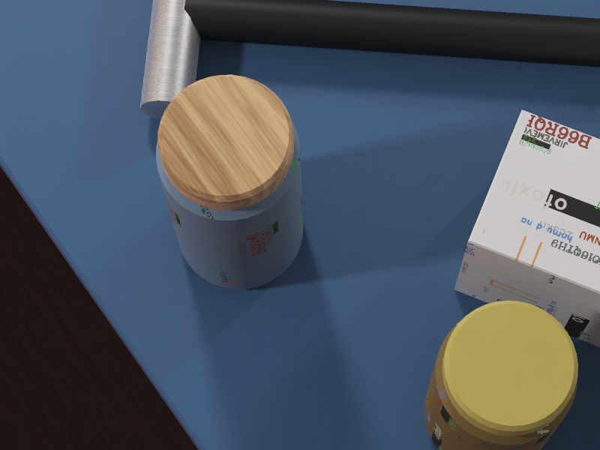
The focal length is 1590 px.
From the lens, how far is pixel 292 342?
0.793 m

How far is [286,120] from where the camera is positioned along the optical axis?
68.4 cm

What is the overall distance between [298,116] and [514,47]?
11.7 cm

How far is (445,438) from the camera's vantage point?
73.6 cm

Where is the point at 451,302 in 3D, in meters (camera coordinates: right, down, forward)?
(0.076, 0.039, 0.798)

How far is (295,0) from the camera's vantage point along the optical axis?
0.826m

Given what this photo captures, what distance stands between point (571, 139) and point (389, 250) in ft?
0.389

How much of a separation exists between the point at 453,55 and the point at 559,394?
224mm

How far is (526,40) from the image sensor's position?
0.816 metres

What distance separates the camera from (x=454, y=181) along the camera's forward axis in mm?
818

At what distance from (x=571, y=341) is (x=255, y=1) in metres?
0.259

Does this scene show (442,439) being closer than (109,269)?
Yes

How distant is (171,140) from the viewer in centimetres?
68.2

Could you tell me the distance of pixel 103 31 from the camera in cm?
84.7

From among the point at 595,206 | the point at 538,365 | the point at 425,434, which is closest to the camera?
the point at 538,365

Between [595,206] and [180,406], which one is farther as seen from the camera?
[180,406]

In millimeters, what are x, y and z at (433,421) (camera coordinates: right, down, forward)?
(62, 92, 743)
